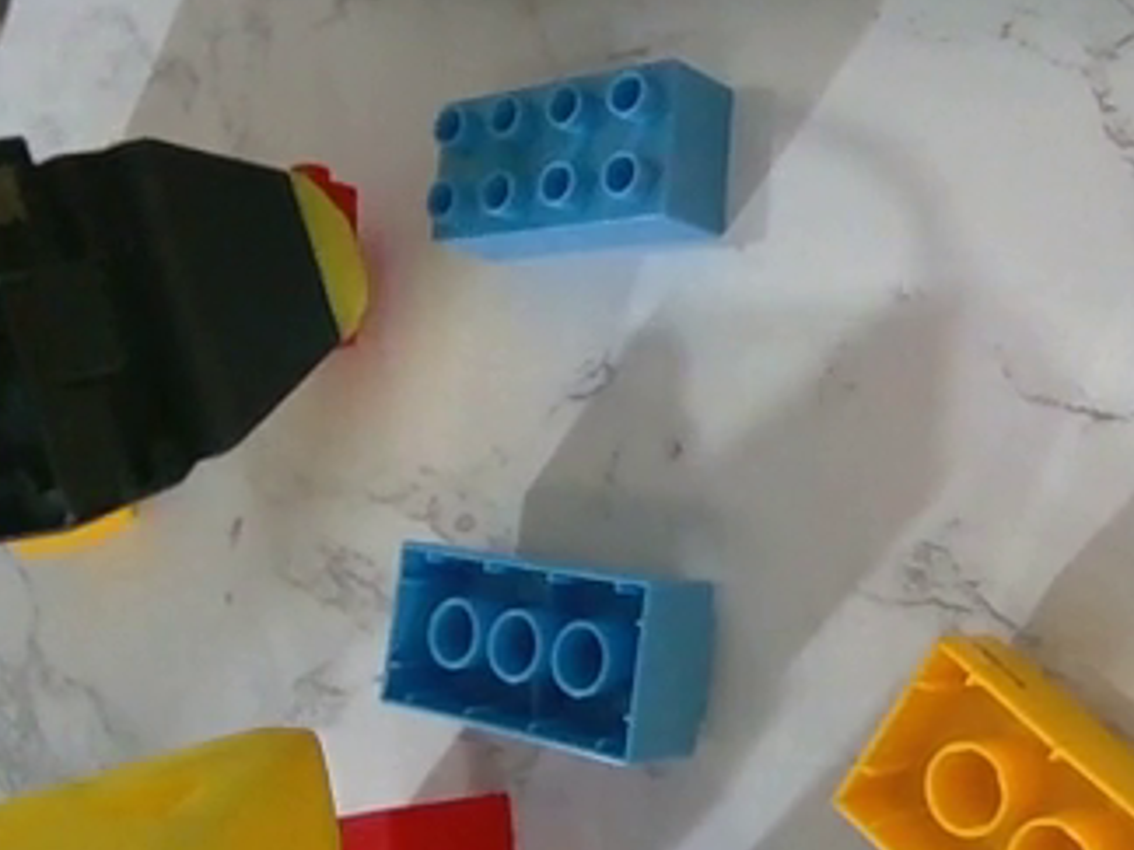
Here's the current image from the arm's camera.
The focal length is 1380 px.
Prompt: Edge to edge, how wide is the blue brick at (547, 652)? No need to be exact.
Response: Approximately 3 centimeters.

Prompt: Camera distance of the blue brick at (547, 652)? No need to be exact.
Response: Approximately 25 centimeters.

